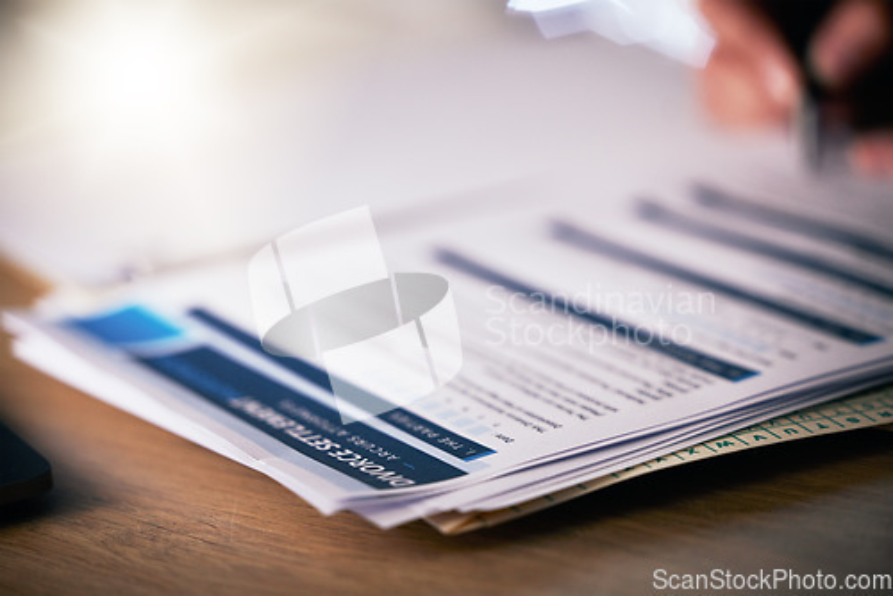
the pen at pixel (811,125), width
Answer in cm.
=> It measures about 1.2 cm.
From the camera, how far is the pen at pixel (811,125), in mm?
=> Close to 573 mm.
